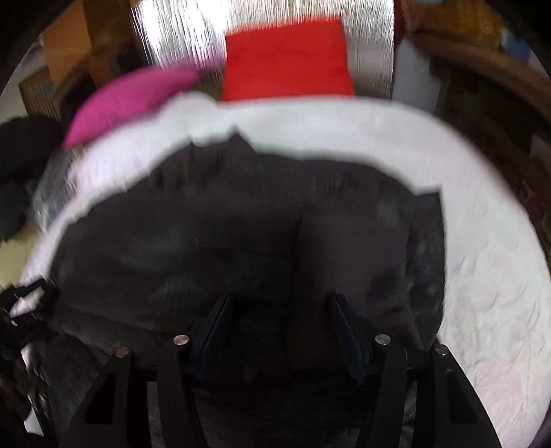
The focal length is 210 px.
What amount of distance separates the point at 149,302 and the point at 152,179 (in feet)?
0.67

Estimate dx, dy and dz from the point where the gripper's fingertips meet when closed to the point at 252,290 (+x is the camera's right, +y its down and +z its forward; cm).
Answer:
(-1.8, -0.7, 0.1)

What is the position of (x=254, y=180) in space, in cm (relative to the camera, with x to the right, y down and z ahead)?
(-2.4, -6.1, 19.9)

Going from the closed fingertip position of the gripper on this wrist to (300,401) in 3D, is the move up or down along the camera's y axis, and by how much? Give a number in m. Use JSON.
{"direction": "down", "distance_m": 0.050}

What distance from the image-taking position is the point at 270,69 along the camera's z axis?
45.6 centimetres

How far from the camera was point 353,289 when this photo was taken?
115 millimetres

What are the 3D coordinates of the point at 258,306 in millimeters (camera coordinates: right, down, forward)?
(-13, 39, 124)

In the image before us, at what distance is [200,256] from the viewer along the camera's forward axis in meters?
0.14

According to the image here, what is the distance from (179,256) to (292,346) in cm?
9.9

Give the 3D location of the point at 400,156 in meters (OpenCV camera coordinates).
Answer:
(0.169, -0.121, 0.244)

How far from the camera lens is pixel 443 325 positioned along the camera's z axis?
0.12 meters

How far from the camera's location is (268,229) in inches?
6.04

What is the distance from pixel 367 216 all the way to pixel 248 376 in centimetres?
13.1

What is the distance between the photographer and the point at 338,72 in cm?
43.8

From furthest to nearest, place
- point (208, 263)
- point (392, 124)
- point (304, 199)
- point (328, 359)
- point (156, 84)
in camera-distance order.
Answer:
point (156, 84) > point (392, 124) > point (304, 199) > point (208, 263) > point (328, 359)

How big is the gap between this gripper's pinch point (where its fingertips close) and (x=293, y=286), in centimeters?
1.2

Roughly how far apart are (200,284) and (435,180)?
286 millimetres

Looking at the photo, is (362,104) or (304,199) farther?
(362,104)

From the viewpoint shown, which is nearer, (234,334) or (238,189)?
(234,334)

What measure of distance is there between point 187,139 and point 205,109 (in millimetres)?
126

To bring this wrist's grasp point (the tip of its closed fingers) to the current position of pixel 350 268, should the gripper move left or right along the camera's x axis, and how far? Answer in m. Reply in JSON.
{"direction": "right", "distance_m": 0.041}

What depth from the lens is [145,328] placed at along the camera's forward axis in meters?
0.11

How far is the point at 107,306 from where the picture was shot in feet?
0.40

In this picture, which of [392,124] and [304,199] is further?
[392,124]

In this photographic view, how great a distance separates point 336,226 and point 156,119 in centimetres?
49.2

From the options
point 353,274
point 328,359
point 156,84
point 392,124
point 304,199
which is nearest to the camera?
point 328,359

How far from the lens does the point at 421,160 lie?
0.24 m
